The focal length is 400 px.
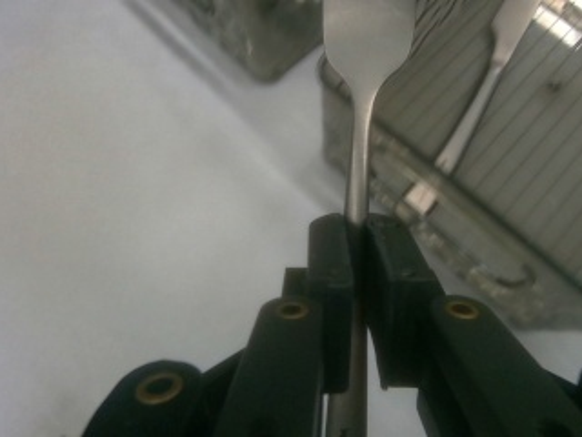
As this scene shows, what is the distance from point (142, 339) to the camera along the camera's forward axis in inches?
8.18

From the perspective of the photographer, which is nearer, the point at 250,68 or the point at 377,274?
the point at 377,274

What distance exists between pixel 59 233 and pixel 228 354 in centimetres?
11.5

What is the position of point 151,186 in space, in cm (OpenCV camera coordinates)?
(-7.8, -1.8, 23.0)

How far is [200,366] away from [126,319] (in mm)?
47

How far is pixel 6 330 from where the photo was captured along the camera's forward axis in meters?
0.214

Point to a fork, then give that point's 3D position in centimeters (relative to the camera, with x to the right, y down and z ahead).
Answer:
(362, 110), at (2.1, -3.2, 11.5)

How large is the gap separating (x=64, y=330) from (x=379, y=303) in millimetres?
192

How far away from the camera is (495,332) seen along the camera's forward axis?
0.201ft

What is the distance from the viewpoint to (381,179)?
18.6 cm

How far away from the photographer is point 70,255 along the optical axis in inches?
8.73

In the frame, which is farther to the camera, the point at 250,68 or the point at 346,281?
the point at 250,68

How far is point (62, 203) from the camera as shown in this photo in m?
0.230

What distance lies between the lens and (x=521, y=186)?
21.3 centimetres

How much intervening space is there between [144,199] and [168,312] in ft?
0.211

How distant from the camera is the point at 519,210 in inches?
8.27

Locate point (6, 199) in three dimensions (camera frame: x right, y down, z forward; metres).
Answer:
(-0.159, -0.011, 0.233)

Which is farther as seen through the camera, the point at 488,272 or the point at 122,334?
the point at 122,334
